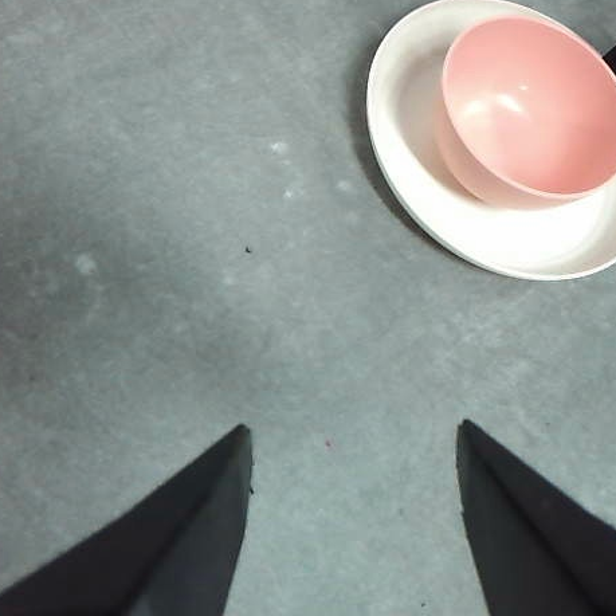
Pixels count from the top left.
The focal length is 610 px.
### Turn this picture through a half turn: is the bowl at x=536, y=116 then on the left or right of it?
Left.

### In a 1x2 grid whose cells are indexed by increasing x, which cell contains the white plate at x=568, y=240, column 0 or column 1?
Column 1.

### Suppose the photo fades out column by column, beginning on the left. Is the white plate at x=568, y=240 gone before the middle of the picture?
No.

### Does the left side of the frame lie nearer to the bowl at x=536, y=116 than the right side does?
No.

